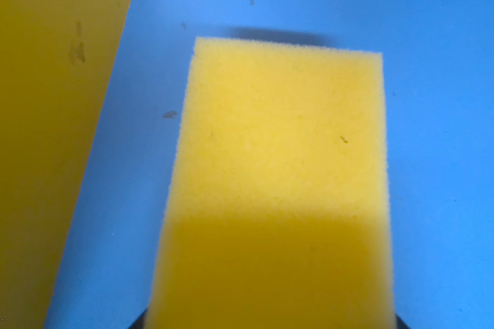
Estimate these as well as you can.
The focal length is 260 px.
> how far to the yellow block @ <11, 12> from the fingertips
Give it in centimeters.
12.2
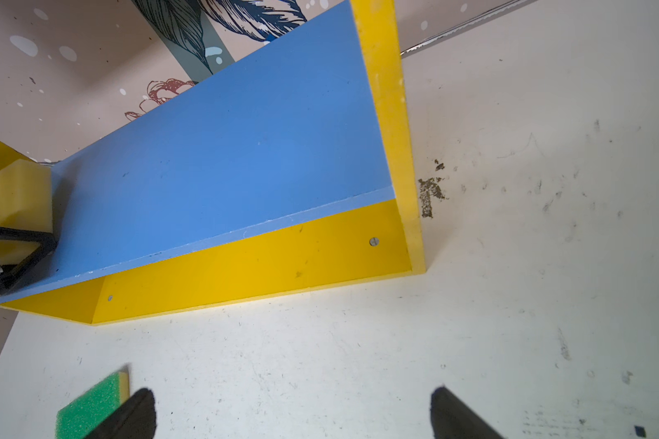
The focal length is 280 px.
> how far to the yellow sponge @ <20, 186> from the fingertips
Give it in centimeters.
37.5
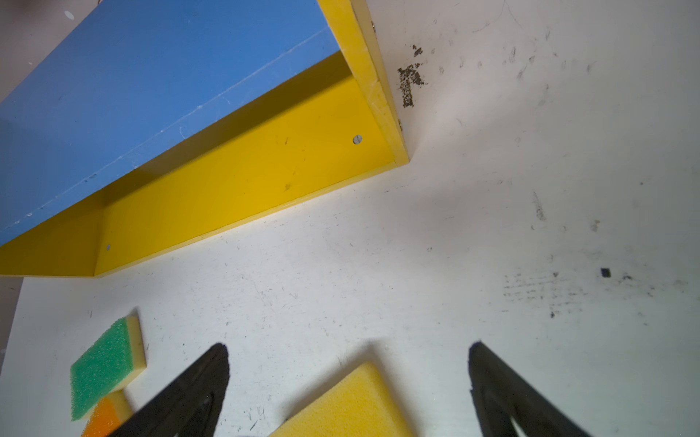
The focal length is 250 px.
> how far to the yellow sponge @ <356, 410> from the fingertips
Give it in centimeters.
11.8
